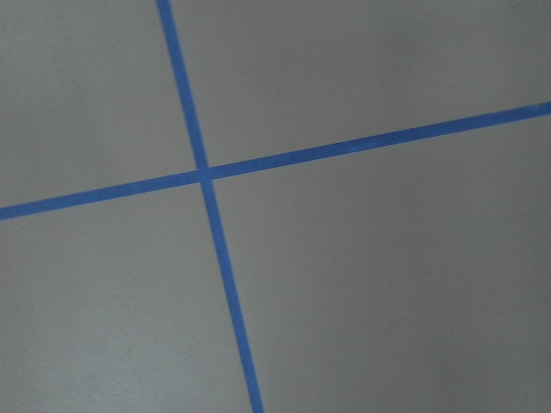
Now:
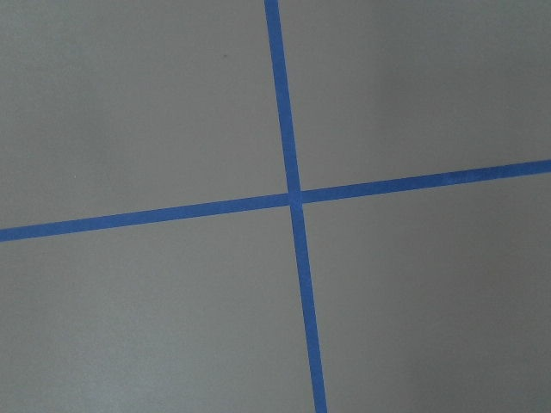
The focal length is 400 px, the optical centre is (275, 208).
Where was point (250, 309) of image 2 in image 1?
[172, 285]
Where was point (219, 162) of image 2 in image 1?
[127, 144]
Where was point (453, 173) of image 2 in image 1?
[356, 140]
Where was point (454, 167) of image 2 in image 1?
[356, 134]
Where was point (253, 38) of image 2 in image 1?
[148, 19]
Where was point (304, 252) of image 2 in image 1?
[218, 227]
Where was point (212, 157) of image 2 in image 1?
[119, 139]
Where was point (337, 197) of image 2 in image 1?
[245, 171]
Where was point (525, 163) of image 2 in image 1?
[426, 126]
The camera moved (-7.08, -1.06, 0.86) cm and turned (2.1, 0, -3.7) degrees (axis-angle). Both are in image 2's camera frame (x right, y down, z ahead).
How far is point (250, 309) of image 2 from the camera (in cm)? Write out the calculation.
In image 1: (172, 285)
Lens distortion: small
Without the rotation = (172, 285) rotated by (-2.1, 0, 3.7) degrees = (166, 293)
Disparity in x = 166 − 250 = -84 px
Pixels from centre = 166 − 275 = -109 px
Depth = (focal length × move right − pixels from centre × move ahead) / disparity = (400 × (-7.08) − (-109) × 0.86) / (-84) = (-2832 − (-93.74)) / (-84) = -2738.26 / (-84) = 32.6 cm
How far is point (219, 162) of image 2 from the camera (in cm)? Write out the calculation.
In image 1: (127, 144)
Lens distortion: small
Without the rotation = (127, 144) rotated by (-2.1, 0, 3.7) degrees = (132, 150)
Disparity in x = 132 − 219 = -87 px
Pixels from centre = 132 − 275 = -143 px
Depth = (focal length × move right − pixels from centre × move ahead) / disparity = (400 × (-7.08) − (-143) × 0.86) / (-87) = (-2832 − (-122.98)) / (-87) = -2709.02 / (-87) = 31.1 cm
